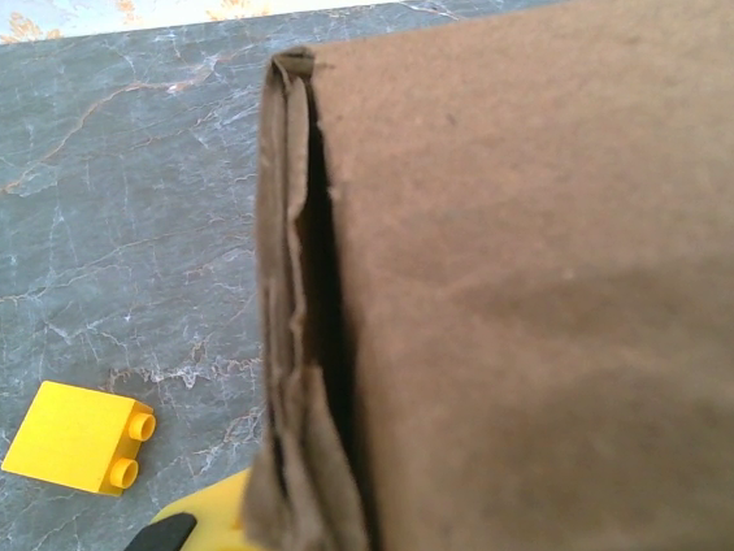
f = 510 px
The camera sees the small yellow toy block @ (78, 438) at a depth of 17.5 centimetres.
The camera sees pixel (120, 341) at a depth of 20.7 centimetres.
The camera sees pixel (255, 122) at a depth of 25.8 centimetres.
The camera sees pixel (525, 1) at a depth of 28.3 centimetres.
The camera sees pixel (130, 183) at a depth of 24.7 centimetres.
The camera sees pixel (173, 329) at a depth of 20.8 centimetres.
